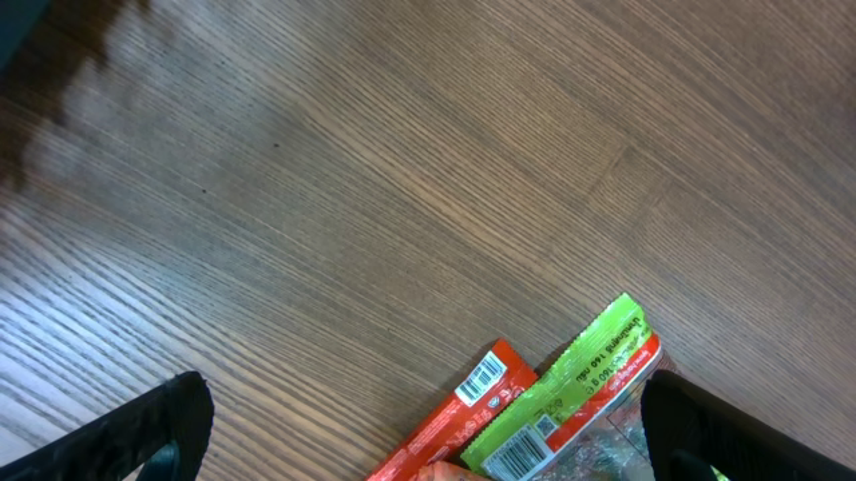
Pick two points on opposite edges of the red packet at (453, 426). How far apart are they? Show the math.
True span ≈ 2.6 cm
Endpoints: (436, 410), (467, 440)
Span in the image = sqrt((467 - 436)^2 + (440 - 410)^2) = 43 px
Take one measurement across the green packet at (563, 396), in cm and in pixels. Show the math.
True span ≈ 4.2 cm
Endpoints: (543, 376), (591, 423)
Span in the image = sqrt((591 - 543)^2 + (423 - 376)^2) = 67 px
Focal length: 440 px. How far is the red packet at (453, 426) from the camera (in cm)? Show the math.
Distance = focal length * true span / span in the image = 440 * 2.6 / 43 = 26.6 cm
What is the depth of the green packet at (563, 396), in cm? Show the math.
Distance = focal length * true span / span in the image = 440 * 4.2 / 67 = 27.6 cm
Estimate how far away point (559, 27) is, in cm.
24.3
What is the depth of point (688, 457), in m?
0.081
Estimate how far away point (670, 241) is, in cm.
26.8
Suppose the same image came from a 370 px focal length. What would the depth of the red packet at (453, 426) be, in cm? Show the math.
Distance = focal length * true span / span in the image = 370 * 2.6 / 43 = 22.4 cm
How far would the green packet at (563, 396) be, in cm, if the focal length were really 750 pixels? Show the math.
Distance = focal length * true span / span in the image = 750 * 4.2 / 67 = 47.0 cm
